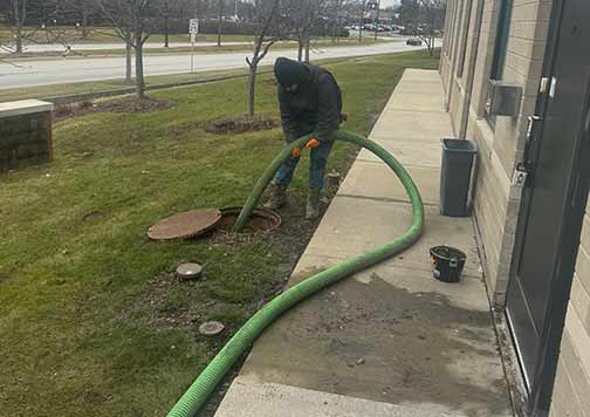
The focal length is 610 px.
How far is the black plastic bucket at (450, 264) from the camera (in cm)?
495.7
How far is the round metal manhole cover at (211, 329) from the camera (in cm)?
417.2
